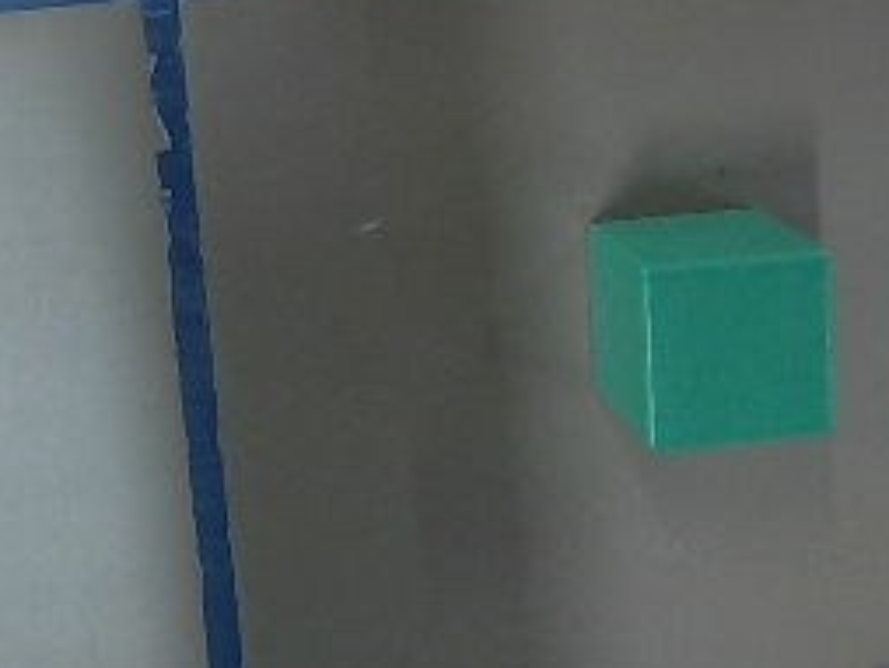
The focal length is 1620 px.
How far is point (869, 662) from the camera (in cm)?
48.2
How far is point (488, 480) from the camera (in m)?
0.463
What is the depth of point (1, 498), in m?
0.454
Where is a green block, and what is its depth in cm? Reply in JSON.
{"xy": [715, 302], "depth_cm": 40.5}
